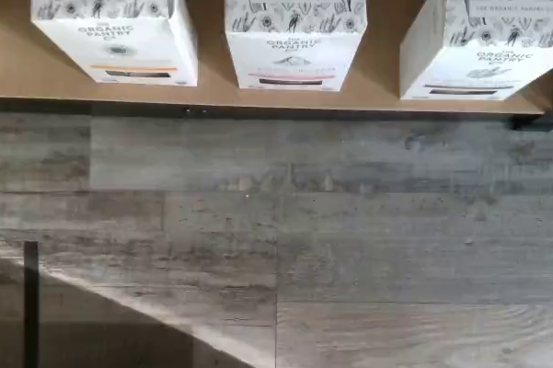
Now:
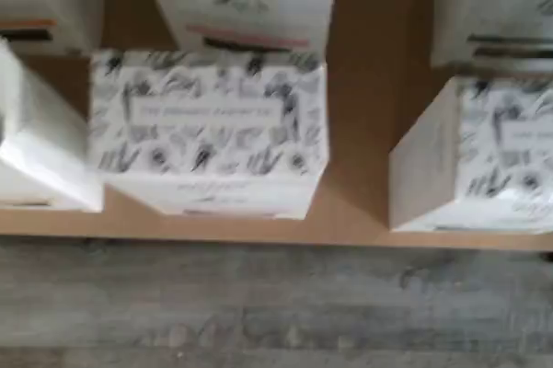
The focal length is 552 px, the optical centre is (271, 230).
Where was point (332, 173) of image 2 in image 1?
[360, 60]
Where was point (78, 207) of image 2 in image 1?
[185, 78]
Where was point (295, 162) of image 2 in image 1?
[349, 24]
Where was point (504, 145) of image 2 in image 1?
[471, 14]
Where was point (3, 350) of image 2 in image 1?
[121, 192]
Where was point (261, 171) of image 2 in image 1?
[328, 30]
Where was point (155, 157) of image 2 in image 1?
[265, 22]
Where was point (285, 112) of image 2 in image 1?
out of view
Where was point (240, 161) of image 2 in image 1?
[316, 24]
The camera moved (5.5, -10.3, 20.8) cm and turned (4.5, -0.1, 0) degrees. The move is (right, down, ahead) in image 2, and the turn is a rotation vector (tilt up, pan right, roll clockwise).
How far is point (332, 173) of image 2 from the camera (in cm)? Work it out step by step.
Same point in image 1: (360, 60)
Lens distortion: small
With the camera's turn undone = (360, 60) rotated by (-4.5, 0.1, 0) degrees = (359, 106)
Disparity in y = 106 - 173 = -67 px
Pixels from centre = 106 - 230 = -124 px
Depth = (focal length · move down - pixels from centre · move ahead) / disparity = (552 · (-10.3) - (-124) · 20.8) / (-67) = (-5685.6 - (-2579.2)) / (-67) = -3106.4 / (-67) = 46.4 cm
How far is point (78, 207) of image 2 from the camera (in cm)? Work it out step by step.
Same point in image 1: (185, 78)
Lens distortion: small
With the camera's turn undone = (185, 78) rotated by (-4.5, 0.1, 0) degrees = (188, 124)
Disparity in x = 188 - 78 = 110 px
Pixels from centre = 188 - 271 = -83 px
Depth = (focal length · move right - pixels from centre · move ahead) / disparity = (552 · 5.5 - (-83) · 20.8) / 110 = (3036 - (-1726.4)) / 110 = 4762.4 / 110 = 43.3 cm
